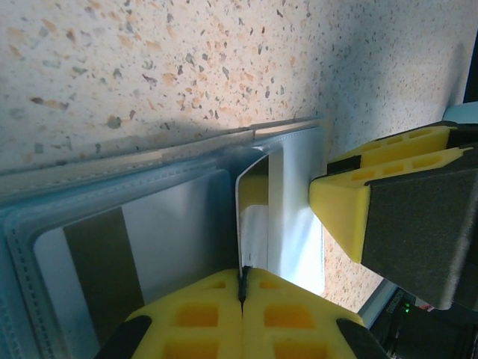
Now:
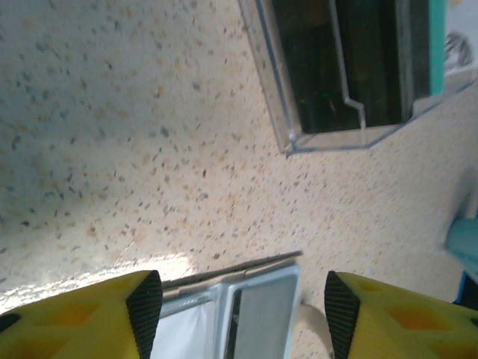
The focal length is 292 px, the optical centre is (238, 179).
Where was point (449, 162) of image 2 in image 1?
[446, 28]
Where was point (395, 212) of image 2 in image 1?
[396, 84]
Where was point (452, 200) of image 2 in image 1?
[445, 83]
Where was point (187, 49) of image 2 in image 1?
out of view
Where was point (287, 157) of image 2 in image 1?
out of view
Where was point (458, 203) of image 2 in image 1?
[450, 88]
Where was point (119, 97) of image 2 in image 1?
out of view
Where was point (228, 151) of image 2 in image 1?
out of view
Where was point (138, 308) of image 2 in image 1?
on the gripper
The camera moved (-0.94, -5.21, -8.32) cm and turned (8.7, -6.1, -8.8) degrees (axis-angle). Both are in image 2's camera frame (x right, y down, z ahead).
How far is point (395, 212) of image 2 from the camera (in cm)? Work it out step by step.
Match in image 1: (396, 84)
Lens distortion: small
Corrected for the turn = (396, 84) rotated by (-8.7, 6.1, 8.8) degrees = (443, 154)
Shift in y = 154 − 212 = -58 px
Pixels from centre = 154 − 179 = -25 px
Depth = (focal length × move down − pixels from centre × move ahead) / shift = (292 × (-5.21) − (-25) × (-8.32)) / (-58) = (-1521.32 − 208) / (-58) = -1729.32 / (-58) = 29.8 cm
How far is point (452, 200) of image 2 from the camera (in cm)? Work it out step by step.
Match in image 1: (445, 83)
Lens distortion: small
Corrected for the turn = (445, 83) rotated by (-8.7, 6.1, 8.8) degrees = (498, 160)
Shift in x = 498 − 452 = 46 px
Pixels from centre = 498 − 238 = 260 px
Depth = (focal length × move right − pixels from centre × move ahead) / shift = (292 × (-0.94) − 260 × (-8.32)) / 46 = (-274.48 − (-2163.2)) / 46 = 1888.72 / 46 = 41.1 cm
